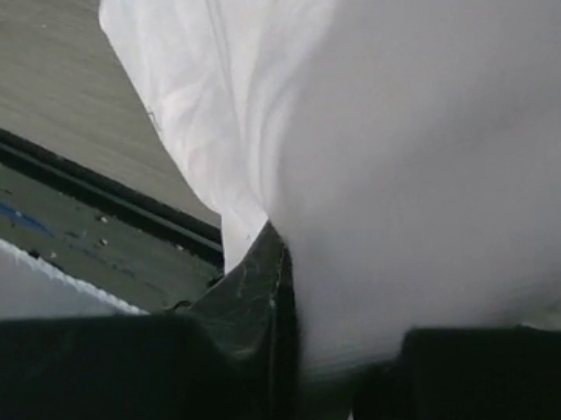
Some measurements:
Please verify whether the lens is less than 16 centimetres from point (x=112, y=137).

no

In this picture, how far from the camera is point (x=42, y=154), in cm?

43.5 centimetres

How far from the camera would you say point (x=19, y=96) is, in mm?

397 millimetres

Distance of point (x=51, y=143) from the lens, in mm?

419 millimetres

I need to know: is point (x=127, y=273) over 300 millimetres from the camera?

yes

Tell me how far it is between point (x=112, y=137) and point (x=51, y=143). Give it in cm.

6.1 centimetres

